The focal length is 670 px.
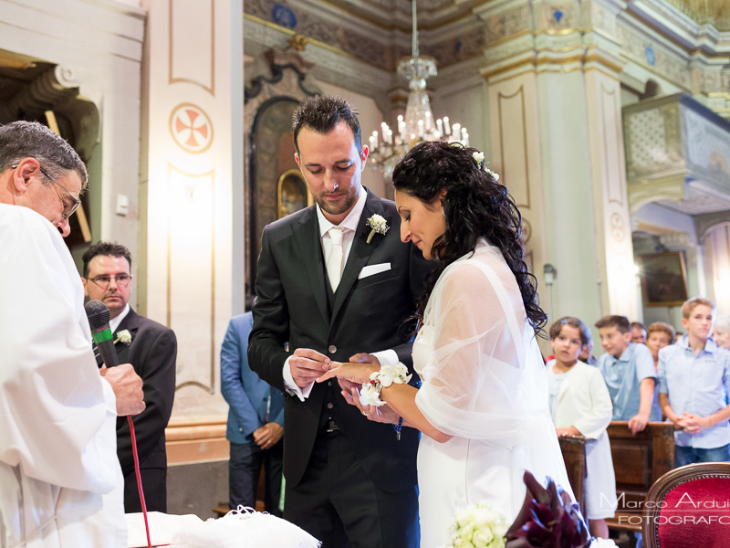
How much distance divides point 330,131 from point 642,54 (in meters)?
11.5

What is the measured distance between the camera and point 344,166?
6.87 feet

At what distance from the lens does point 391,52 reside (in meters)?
10.9

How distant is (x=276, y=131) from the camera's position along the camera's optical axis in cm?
907

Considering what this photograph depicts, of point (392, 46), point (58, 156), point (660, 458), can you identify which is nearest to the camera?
point (58, 156)

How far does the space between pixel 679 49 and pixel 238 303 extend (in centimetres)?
1129

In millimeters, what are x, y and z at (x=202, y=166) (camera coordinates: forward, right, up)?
(5311, -1295, 853)

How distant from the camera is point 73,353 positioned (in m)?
1.31

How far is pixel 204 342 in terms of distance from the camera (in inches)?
202

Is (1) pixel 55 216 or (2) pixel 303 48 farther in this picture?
(2) pixel 303 48

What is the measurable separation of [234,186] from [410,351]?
12.9 feet

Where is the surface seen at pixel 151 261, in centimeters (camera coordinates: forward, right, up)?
(495, -158, 9)

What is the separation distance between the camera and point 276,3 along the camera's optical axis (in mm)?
9351

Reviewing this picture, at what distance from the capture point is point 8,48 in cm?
455

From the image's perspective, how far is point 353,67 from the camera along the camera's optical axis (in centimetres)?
1040

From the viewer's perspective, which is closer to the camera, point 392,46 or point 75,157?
point 75,157

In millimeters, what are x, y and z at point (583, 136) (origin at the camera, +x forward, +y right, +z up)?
(10038, 3270, 2056)

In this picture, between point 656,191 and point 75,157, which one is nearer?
point 75,157

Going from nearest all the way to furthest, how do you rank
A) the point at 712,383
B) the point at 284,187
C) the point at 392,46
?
the point at 712,383 → the point at 284,187 → the point at 392,46

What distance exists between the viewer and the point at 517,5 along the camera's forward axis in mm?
10219

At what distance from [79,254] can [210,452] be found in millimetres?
1825

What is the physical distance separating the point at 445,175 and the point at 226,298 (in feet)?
12.0

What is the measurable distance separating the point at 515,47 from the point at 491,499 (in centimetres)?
956
